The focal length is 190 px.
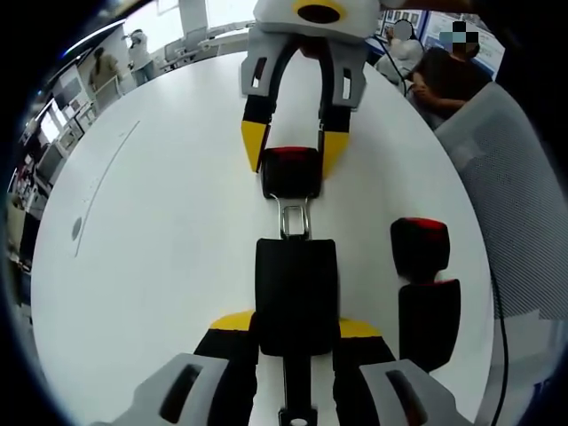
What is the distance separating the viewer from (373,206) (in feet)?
0.533

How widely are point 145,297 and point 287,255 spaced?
0.137 metres

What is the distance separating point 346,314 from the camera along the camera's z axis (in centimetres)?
12.5

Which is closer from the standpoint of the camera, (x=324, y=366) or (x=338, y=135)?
(x=324, y=366)

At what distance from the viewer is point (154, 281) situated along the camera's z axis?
129 millimetres

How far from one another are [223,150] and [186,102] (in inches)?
7.47

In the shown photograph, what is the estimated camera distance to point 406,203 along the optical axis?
16.5 cm

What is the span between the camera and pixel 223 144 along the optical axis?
7.57 inches

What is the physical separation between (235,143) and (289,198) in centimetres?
9.8

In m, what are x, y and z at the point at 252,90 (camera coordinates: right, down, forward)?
(-0.031, -0.110, 0.122)

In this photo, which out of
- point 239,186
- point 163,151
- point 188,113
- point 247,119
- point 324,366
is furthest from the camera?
point 188,113

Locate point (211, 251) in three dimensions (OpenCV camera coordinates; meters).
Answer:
(-0.064, 0.020, 0.142)

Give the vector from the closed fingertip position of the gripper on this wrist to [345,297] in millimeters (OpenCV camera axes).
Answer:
(37, -5, 15)

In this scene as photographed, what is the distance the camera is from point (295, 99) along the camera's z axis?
0.773 ft

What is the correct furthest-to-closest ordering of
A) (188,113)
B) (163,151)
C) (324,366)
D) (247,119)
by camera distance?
(188,113) → (163,151) → (247,119) → (324,366)

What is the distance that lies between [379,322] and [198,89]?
0.461 m

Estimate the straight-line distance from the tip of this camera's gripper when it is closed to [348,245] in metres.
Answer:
0.068

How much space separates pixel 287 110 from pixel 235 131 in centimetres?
7.8

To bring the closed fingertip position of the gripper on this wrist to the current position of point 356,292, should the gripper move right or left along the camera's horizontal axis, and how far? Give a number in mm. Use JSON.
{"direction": "right", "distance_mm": 46}

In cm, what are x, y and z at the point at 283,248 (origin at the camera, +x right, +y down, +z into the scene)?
(-0.5, 1.3, 11.3)

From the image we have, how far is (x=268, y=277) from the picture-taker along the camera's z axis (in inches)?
4.17

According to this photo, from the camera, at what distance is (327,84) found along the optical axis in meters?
0.123

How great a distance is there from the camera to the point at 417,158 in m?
0.195

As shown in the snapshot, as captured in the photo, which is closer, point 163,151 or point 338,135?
point 338,135

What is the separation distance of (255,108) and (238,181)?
70 millimetres

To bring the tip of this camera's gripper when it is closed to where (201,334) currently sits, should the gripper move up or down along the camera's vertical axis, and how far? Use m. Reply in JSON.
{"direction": "down", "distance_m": 0.023}

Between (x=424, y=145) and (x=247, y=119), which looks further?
(x=424, y=145)
